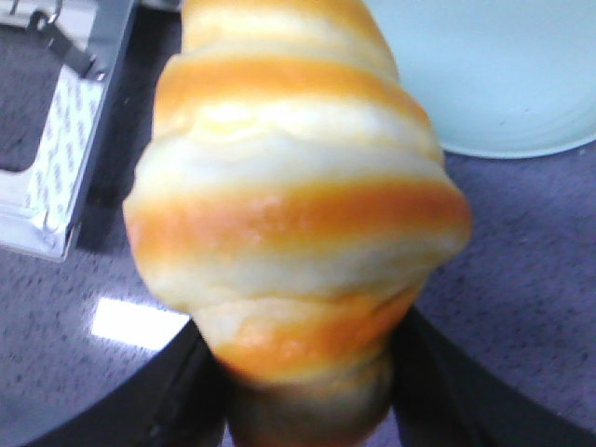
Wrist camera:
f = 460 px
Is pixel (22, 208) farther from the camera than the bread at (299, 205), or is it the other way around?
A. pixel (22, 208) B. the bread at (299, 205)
A
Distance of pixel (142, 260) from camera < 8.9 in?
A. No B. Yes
B
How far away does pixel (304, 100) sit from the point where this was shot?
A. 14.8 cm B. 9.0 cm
B
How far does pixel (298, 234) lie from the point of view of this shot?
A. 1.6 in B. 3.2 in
B
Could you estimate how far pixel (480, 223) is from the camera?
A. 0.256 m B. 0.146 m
A
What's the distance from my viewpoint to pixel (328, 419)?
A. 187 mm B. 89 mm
B
